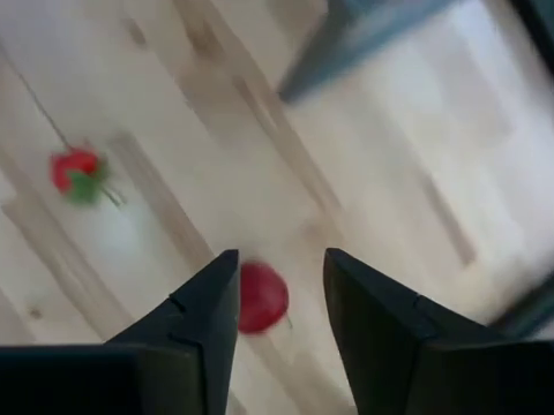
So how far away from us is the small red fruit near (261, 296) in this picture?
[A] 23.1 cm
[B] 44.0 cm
A

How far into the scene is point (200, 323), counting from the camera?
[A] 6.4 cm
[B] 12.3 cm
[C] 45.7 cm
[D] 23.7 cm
A

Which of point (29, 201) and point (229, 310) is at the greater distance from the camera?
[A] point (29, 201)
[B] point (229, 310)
A

